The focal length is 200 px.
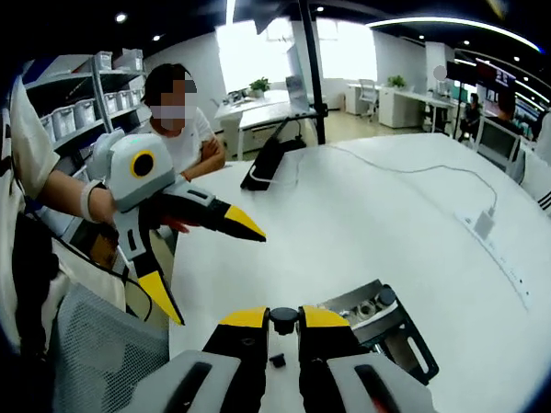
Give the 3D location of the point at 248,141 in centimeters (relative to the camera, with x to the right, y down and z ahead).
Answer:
(-42.9, -105.1, 299.4)

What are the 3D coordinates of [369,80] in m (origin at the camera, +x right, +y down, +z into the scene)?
(2.026, -2.805, 3.270)

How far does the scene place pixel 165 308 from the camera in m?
0.118

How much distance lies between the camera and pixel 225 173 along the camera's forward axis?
576 millimetres

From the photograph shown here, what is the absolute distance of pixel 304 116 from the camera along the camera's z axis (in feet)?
2.047

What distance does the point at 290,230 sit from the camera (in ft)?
1.123

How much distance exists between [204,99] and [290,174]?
4.319 meters

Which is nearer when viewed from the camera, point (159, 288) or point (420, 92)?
point (159, 288)

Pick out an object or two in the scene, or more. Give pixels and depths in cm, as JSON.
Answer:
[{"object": "seated stopper", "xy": [384, 296], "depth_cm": 15.6}, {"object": "vise", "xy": [407, 345], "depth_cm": 13.2}, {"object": "held stopper", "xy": [283, 316], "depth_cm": 10.5}]

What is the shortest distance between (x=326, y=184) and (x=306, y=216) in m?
0.120

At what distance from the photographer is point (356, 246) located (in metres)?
0.289

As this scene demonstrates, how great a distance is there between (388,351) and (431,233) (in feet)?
0.804

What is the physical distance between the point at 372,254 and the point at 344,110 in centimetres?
503.8

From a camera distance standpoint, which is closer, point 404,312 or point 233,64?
point 404,312

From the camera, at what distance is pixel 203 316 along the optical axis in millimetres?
231

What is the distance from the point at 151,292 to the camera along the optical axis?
0.122 metres

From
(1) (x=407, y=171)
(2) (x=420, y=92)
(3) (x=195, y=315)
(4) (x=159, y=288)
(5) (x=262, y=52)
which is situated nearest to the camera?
(4) (x=159, y=288)

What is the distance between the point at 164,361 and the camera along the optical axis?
18.1cm
